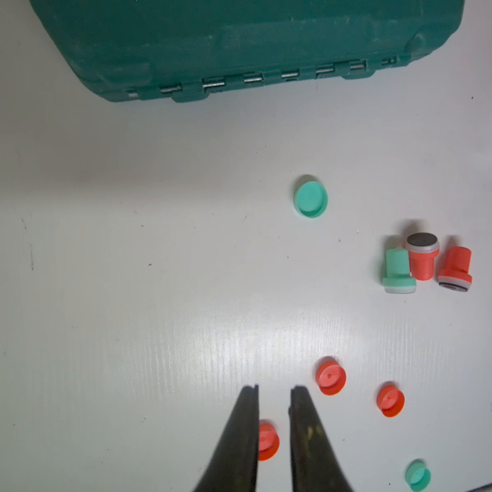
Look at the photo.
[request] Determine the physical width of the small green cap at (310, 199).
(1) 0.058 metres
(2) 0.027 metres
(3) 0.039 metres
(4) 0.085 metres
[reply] (2) 0.027 metres
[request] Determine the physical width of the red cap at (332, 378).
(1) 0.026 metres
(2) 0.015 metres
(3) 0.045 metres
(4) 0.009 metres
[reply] (1) 0.026 metres
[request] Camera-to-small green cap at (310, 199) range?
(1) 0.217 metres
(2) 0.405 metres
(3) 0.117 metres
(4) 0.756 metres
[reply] (1) 0.217 metres
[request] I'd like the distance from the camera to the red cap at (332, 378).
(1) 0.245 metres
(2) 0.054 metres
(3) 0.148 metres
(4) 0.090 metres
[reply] (1) 0.245 metres
